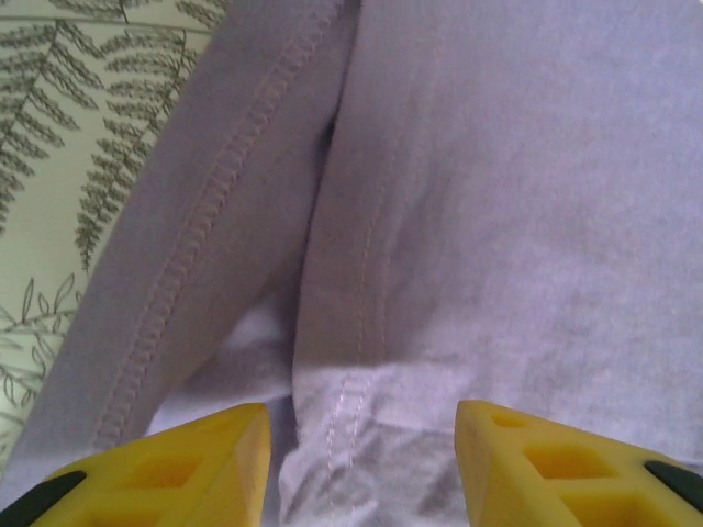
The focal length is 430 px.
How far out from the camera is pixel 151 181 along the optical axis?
97 mm

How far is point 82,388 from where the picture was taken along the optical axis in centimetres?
10.0

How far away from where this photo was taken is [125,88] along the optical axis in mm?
92

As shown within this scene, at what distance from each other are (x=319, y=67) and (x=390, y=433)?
0.322 ft

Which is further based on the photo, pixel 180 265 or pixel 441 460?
pixel 441 460

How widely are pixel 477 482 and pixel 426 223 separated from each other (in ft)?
0.210

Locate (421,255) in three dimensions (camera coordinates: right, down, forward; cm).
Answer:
(1.8, -0.2, 11.8)

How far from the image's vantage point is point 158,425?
10.2 centimetres

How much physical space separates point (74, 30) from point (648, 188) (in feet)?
0.522

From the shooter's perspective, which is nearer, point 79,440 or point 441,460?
point 79,440

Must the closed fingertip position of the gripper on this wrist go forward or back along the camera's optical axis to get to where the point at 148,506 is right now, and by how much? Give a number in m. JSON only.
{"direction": "back", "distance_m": 0.036}

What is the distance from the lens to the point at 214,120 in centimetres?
9.8

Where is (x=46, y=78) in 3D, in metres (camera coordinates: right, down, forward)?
(-0.064, -0.039, 0.088)

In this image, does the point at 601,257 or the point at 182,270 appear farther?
the point at 601,257

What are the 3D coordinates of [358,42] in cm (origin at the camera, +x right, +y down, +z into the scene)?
(0.1, -5.3, 10.2)

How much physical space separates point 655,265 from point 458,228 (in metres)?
0.074

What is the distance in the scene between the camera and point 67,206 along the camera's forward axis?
3.69 inches

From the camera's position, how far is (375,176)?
0.110 metres

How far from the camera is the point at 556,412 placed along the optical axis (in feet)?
0.454

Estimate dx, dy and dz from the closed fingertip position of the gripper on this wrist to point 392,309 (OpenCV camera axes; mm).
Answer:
(8, -22, 24)

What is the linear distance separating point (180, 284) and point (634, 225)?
135mm

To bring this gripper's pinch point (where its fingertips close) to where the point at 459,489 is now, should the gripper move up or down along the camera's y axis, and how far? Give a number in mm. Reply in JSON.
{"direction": "down", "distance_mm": 31}

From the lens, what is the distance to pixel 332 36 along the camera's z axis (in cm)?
10.0

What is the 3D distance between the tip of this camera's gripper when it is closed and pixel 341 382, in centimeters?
2.0

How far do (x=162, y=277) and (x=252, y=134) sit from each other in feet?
0.128
